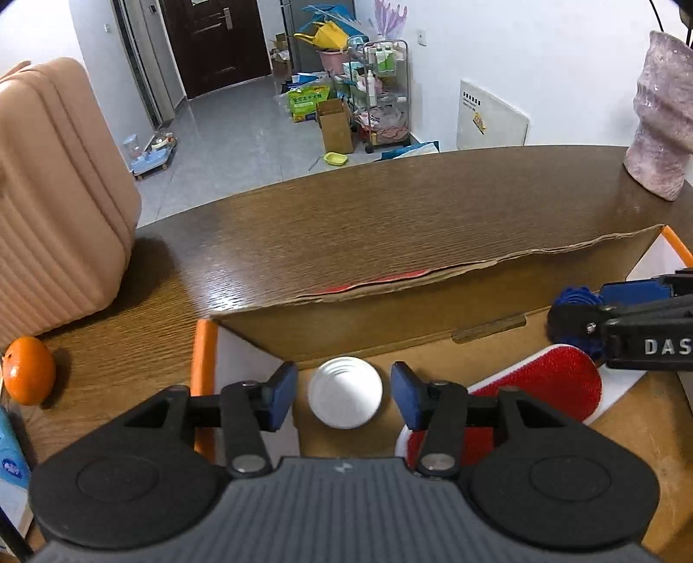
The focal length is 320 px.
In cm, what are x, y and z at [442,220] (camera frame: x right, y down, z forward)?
(8.6, -6.1, 27.4)

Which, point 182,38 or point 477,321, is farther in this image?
point 182,38

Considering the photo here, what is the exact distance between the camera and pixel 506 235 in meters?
0.26

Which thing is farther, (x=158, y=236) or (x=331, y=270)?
(x=158, y=236)

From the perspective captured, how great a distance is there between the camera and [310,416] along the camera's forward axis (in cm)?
17.4

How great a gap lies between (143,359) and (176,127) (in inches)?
136.45

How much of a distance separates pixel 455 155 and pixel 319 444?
338mm

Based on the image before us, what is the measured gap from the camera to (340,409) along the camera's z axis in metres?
0.17

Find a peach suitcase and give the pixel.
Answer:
(52, 195)

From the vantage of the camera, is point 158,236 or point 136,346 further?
point 158,236

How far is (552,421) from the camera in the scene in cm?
7.0

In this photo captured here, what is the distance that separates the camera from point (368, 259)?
25.3 centimetres

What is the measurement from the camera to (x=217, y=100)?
3.10 m

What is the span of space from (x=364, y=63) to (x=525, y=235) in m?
1.68

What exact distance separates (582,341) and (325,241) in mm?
210

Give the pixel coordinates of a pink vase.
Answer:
(663, 121)

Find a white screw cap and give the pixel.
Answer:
(345, 392)

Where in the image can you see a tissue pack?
[11,468]

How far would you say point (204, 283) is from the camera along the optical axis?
0.835ft

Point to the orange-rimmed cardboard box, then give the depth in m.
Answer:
(433, 277), 0.153 m

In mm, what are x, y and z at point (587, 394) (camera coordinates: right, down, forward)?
(134, 58, 134)

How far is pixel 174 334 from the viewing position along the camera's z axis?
225 millimetres
